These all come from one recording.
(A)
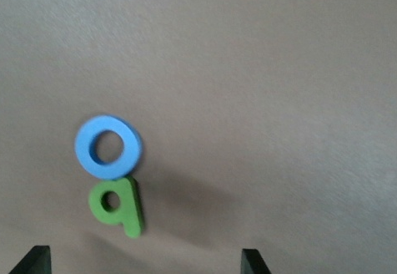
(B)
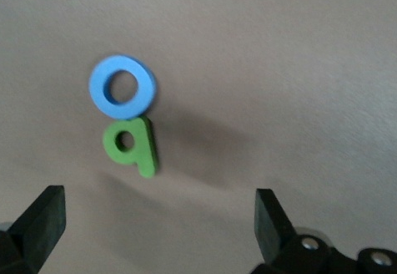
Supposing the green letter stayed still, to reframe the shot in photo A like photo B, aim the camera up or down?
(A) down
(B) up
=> (A) down
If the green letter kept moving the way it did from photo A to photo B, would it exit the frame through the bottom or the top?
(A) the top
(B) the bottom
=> (A) the top
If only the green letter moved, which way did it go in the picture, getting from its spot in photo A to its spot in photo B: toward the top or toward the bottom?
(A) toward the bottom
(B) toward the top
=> (B) toward the top
